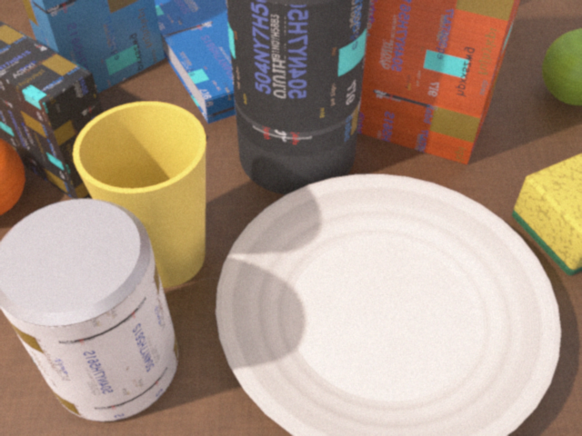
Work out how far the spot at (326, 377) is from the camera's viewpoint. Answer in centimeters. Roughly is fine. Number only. 39
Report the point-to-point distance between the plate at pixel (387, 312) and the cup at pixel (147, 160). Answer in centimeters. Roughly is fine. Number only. 18
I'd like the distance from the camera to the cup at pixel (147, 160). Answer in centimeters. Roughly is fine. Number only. 42
